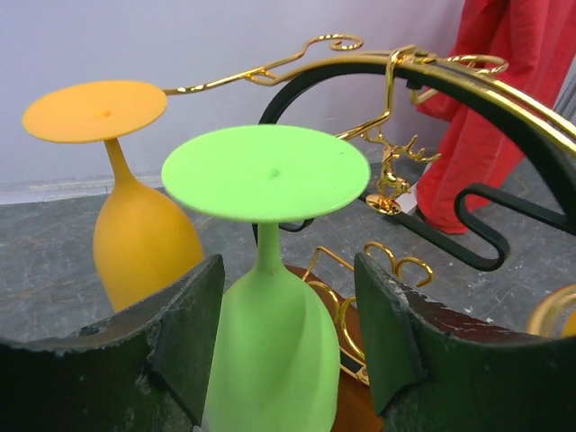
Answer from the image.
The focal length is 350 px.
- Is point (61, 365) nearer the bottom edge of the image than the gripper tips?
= yes
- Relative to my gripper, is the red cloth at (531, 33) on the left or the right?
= right
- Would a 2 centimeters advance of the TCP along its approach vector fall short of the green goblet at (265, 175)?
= no
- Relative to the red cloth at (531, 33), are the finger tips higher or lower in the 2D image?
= lower
